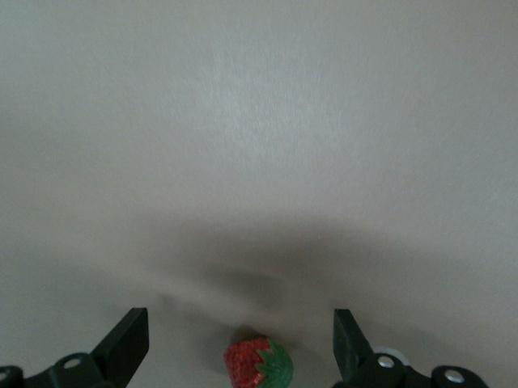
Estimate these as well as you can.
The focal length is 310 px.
Getting the TCP in line with the strawberry @ (259, 364) takes 0.009 metres right and 0.020 metres down.
